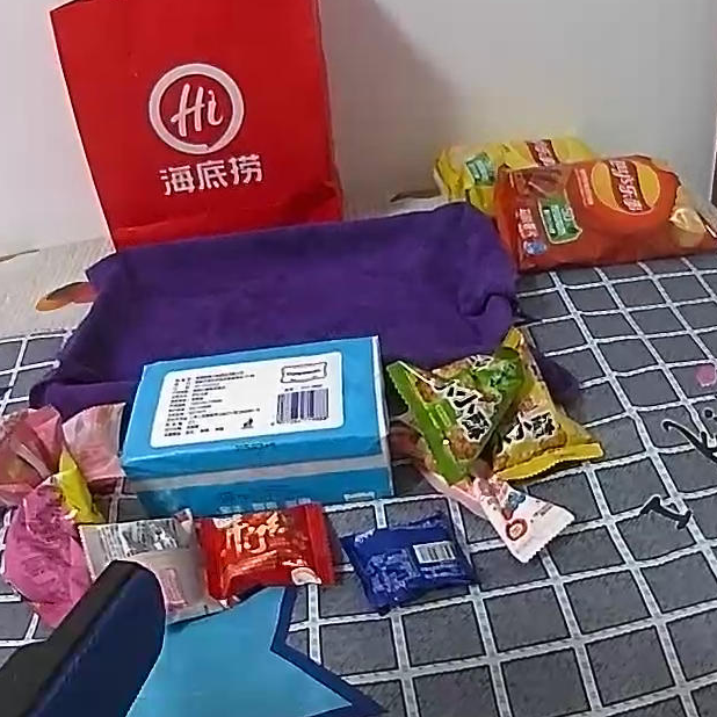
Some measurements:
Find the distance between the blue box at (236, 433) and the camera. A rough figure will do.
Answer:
about 0.38 m
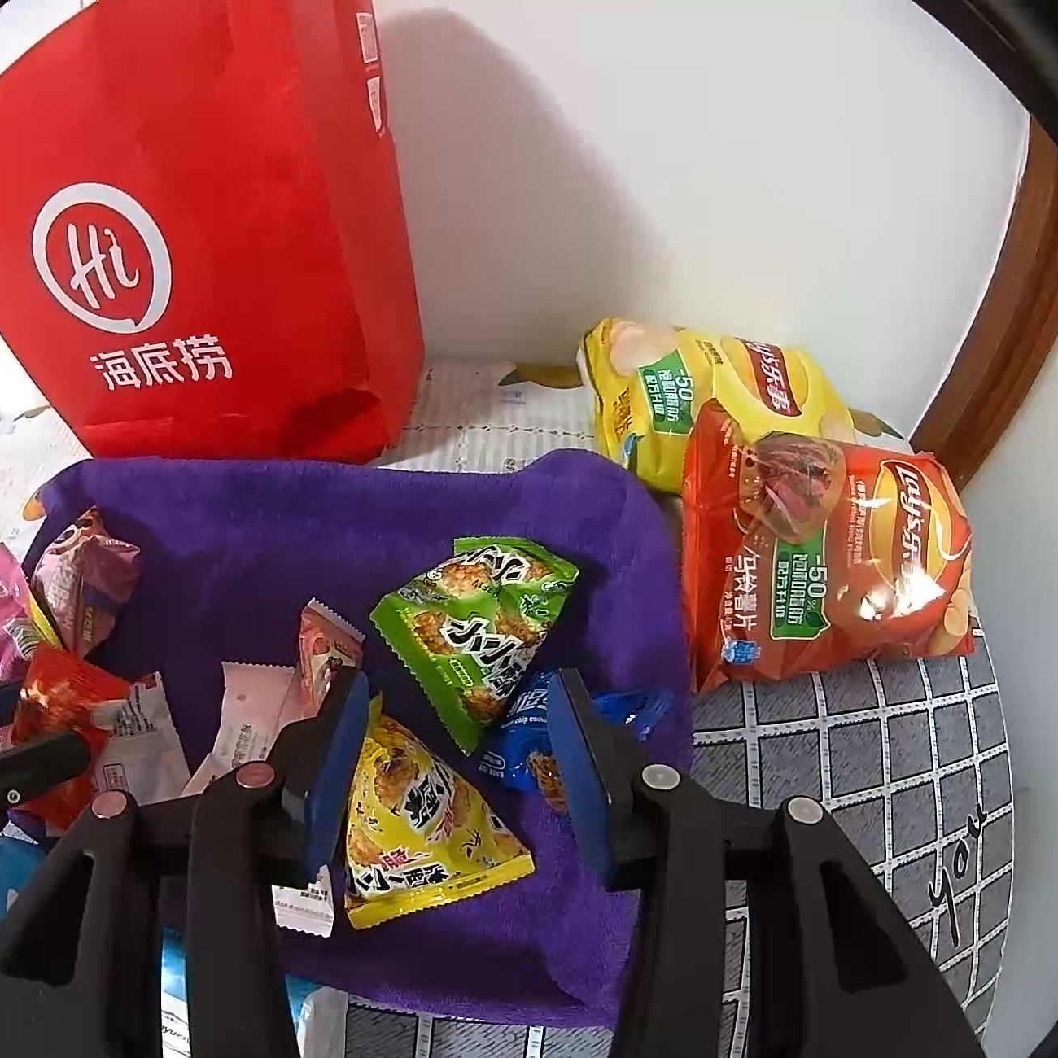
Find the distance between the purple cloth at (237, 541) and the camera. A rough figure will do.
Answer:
about 0.24 m
